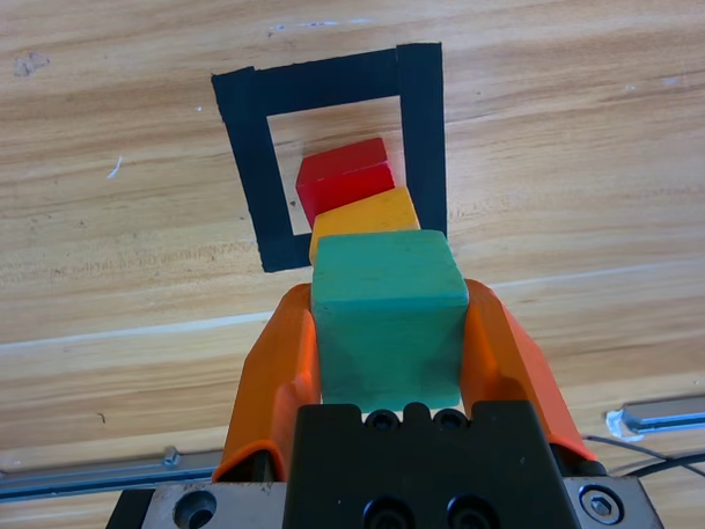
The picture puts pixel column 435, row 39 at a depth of 19.8cm.
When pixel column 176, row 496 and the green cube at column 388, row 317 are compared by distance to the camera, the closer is pixel column 176, row 496.
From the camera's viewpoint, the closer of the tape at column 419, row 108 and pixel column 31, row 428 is the tape at column 419, row 108.
